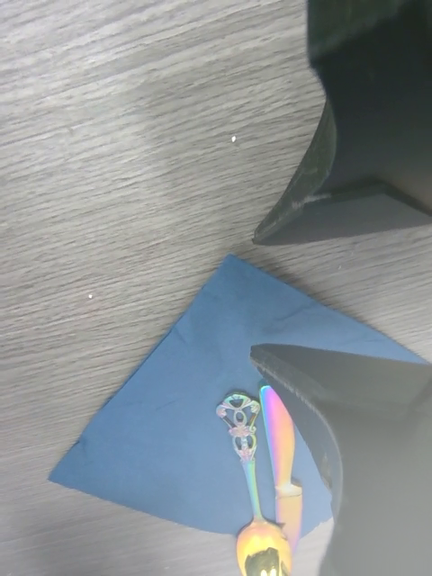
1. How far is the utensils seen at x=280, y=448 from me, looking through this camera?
0.216 m
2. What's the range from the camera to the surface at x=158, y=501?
0.242 m
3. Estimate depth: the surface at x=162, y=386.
0.190 m
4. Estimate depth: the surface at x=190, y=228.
0.150 m
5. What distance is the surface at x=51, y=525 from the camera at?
0.253 m
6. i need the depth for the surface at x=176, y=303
0.168 m
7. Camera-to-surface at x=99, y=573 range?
0.292 m
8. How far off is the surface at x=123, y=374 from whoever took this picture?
0.187 m
